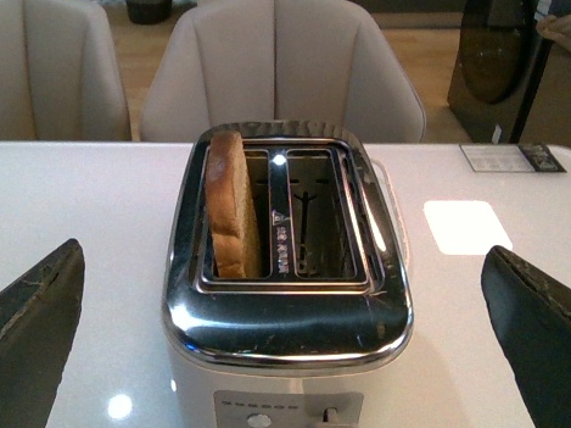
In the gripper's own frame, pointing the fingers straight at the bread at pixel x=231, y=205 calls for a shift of 0.6 inches left and 4.3 inches down.
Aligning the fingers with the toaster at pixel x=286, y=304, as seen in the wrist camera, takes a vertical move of 5.6 inches down.
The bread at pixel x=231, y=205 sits 7.8 inches from the gripper's fingertips.
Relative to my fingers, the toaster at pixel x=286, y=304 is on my right.
